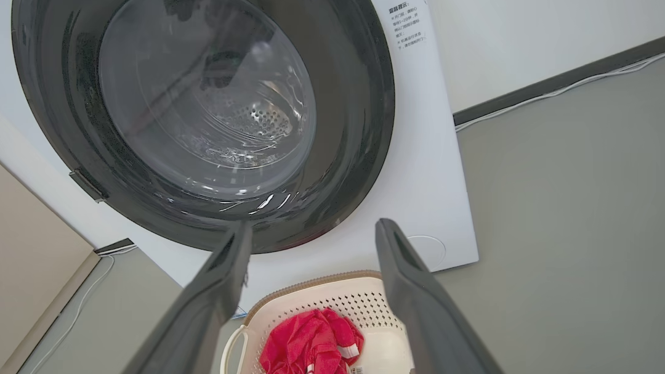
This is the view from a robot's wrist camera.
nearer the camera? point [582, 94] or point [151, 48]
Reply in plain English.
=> Going with point [151, 48].
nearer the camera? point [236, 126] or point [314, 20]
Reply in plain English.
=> Going with point [314, 20].
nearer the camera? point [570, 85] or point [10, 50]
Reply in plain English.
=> Going with point [10, 50].
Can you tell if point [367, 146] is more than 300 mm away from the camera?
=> Yes.
